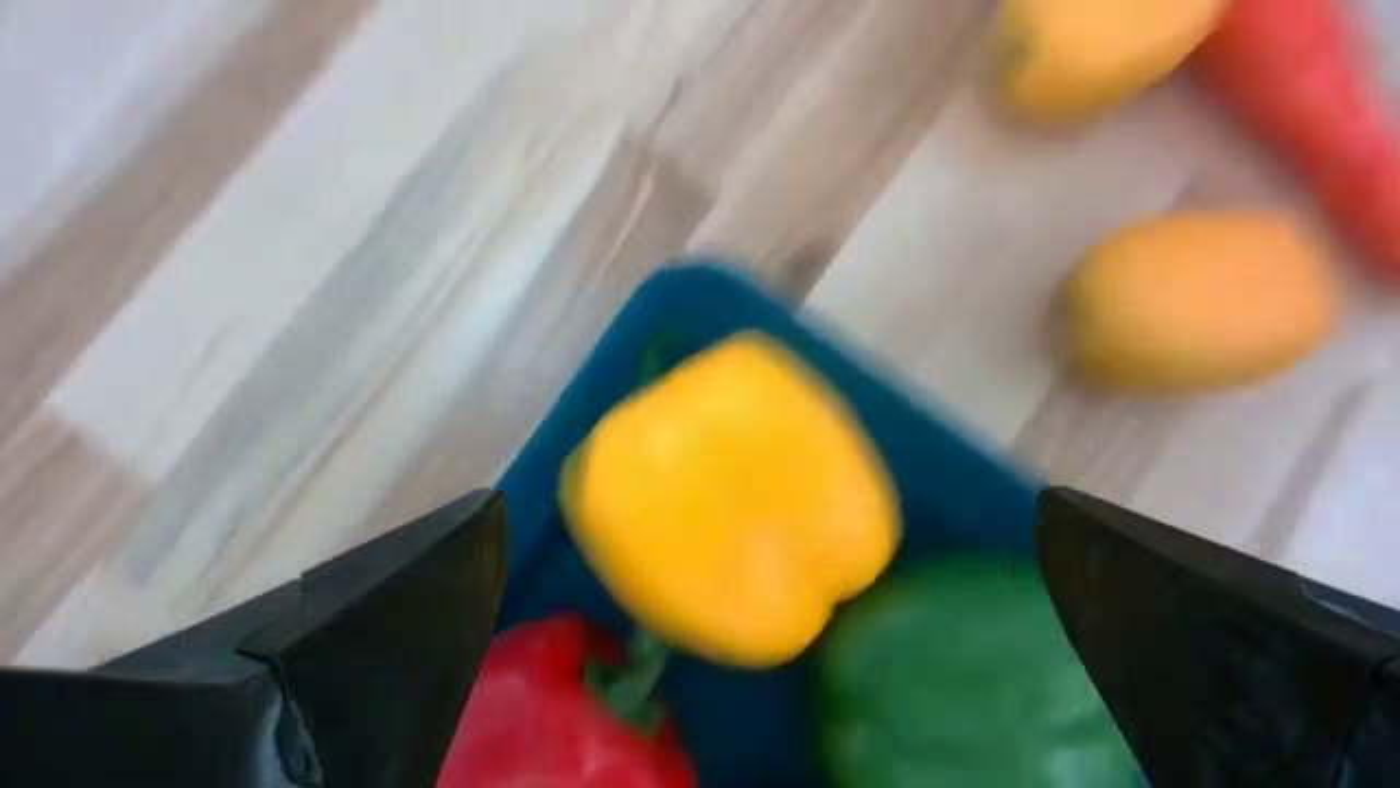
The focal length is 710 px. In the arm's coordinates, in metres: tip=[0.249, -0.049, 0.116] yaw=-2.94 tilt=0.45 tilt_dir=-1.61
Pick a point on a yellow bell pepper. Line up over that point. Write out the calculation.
Yellow bell pepper: at (733, 502)
Going straight down, the gripper lands at: (724, 505)
Error right in the image ≈ 0.002 m
Error up in the image ≈ 0.001 m
Image right, in the arm's axes = (cos(yaw), sin(yaw)) = (cos(-2.94), sin(-2.94)) = (-0.980, -0.200)
Image up, in the arm's axes = (-sin(yaw), cos(yaw)) = (0.200, -0.980)
Move = error right · image right + error up · image up = 0.002 · (-0.980, -0.200) + 0.001 · (0.200, -0.980) = (-0.002, -0.001) m
Goal = tip + move = (0.249, -0.049) + (-0.002, -0.001) = (0.247, -0.050) m
Length of the move = √((-0.002)² + (-0.001)²) = 0.002 m
Lined up before moving (within 0.02 m)? 0.002 < 0.02, so yes
